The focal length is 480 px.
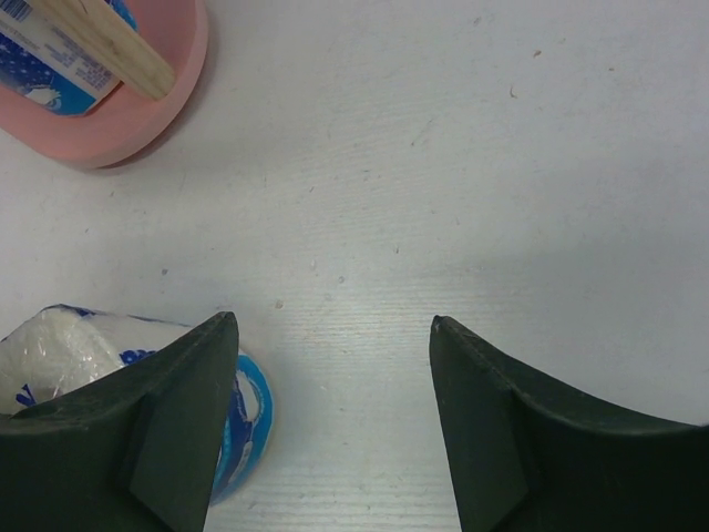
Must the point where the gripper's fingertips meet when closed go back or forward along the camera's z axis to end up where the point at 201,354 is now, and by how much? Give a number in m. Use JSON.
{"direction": "back", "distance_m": 0.040}

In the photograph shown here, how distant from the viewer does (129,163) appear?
1.210 feet

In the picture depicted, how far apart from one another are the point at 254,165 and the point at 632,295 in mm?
244

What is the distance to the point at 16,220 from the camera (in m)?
0.391

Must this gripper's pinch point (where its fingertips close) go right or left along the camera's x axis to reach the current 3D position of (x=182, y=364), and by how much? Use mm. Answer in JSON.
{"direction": "left", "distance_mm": 29}

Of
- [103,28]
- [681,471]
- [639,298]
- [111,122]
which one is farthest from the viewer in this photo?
[111,122]

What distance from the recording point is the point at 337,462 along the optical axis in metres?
0.270

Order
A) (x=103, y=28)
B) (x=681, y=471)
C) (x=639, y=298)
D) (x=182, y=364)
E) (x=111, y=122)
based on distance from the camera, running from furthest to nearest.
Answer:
(x=111, y=122)
(x=103, y=28)
(x=639, y=298)
(x=182, y=364)
(x=681, y=471)

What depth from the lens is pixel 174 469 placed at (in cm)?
9.3

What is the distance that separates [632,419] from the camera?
2.97 inches

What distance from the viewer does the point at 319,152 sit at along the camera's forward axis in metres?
0.321

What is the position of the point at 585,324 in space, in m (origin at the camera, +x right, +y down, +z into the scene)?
(0.119, 0.030, 0.250)

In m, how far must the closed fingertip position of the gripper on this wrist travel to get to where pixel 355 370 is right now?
0.138

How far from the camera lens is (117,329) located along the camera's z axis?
20.7cm

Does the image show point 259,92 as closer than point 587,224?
No

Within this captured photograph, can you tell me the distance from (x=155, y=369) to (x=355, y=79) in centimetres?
27.7

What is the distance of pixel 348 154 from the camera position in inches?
12.38

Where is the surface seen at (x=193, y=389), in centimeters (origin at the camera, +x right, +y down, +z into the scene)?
(-3.5, 2.7, 10.3)

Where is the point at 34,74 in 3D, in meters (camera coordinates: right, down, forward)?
(-0.209, -0.125, 0.305)

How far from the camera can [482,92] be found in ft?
0.975

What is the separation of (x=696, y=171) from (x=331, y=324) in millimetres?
213

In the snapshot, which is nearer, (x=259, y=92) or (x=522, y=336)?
(x=522, y=336)

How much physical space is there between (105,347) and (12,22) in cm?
21.4

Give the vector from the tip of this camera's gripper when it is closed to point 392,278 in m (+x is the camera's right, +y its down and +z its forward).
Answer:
(0.029, -0.010, 0.137)

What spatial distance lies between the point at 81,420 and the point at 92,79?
336 millimetres

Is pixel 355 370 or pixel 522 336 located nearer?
pixel 522 336

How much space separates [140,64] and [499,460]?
1.055ft
